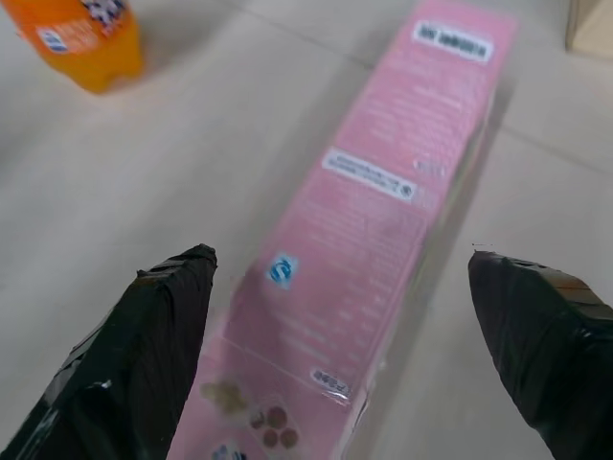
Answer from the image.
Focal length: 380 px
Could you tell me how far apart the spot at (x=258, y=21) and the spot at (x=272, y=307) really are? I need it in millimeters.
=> 212 millimeters.
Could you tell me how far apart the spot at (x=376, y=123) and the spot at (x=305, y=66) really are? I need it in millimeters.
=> 104 millimeters.
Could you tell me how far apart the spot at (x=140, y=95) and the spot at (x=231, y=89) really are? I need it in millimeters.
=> 53 millimeters.
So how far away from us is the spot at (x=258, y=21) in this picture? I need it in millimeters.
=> 248 millimeters.
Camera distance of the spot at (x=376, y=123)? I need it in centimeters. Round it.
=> 15 centimeters.
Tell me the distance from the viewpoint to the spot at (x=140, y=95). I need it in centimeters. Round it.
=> 22 centimeters.
